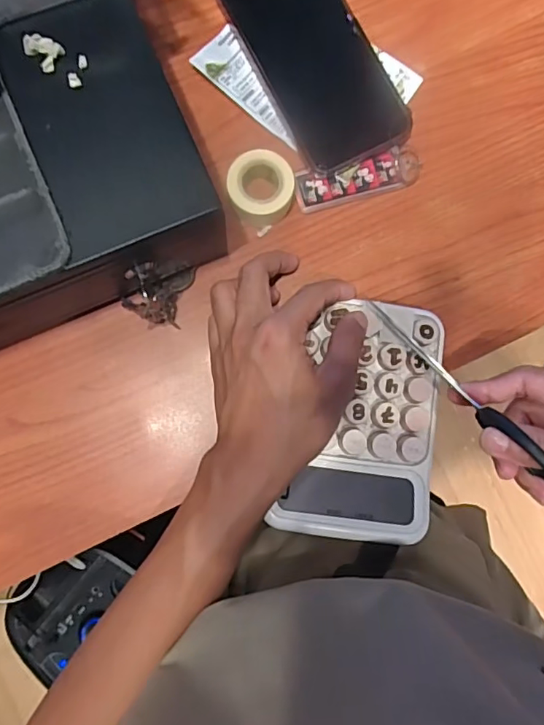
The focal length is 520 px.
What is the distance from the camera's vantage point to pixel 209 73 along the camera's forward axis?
1.208 ft

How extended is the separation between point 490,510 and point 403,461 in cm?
110.0

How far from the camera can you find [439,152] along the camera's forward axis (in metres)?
0.39

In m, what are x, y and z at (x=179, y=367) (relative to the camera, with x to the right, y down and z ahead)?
(-0.063, 0.004, 0.357)

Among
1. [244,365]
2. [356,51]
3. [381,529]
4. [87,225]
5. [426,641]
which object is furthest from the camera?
[356,51]

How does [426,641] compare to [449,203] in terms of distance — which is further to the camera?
[449,203]

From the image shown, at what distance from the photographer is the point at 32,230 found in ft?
0.86

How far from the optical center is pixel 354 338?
1.045 ft

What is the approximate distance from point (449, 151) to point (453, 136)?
0.01 meters

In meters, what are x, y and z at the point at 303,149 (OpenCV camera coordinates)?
(0.023, -0.152, 0.372)

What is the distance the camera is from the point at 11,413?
13.72 inches

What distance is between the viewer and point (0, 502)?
0.34 meters

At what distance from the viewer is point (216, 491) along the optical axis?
0.955 feet

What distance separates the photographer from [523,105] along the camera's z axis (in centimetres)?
39.2

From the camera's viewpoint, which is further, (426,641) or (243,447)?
(243,447)

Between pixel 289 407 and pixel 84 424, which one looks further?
pixel 84 424

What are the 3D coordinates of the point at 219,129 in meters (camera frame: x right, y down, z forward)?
(-0.038, -0.166, 0.372)

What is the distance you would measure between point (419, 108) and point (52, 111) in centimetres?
25.9

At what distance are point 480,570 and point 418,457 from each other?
0.12 meters

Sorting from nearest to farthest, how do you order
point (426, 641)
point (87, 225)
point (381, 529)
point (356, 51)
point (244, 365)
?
point (426, 641) < point (87, 225) < point (244, 365) < point (381, 529) < point (356, 51)

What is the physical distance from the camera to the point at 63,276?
26.9cm

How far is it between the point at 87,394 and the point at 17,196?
0.453ft

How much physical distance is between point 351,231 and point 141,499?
9.30 inches
